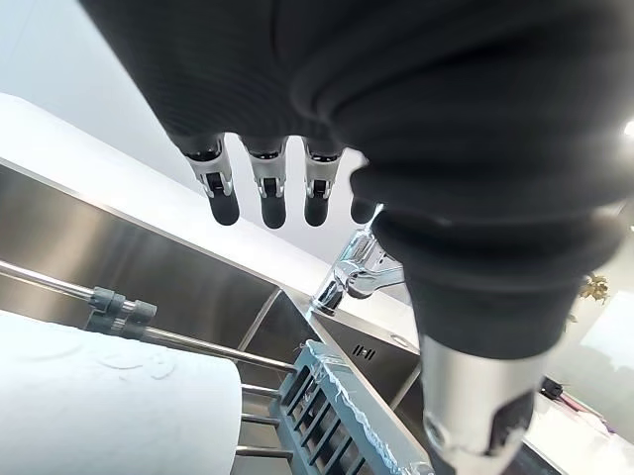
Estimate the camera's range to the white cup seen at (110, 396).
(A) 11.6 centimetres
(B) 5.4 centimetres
A
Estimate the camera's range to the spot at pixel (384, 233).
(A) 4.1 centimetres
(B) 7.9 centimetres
B
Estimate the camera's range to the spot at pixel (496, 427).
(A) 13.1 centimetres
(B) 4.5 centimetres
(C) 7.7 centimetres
C
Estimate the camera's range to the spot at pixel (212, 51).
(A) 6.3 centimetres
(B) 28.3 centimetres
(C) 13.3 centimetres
A
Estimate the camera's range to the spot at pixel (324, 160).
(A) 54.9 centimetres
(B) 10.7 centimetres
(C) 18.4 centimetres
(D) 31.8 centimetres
C
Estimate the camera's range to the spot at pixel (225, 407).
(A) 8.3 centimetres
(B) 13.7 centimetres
B
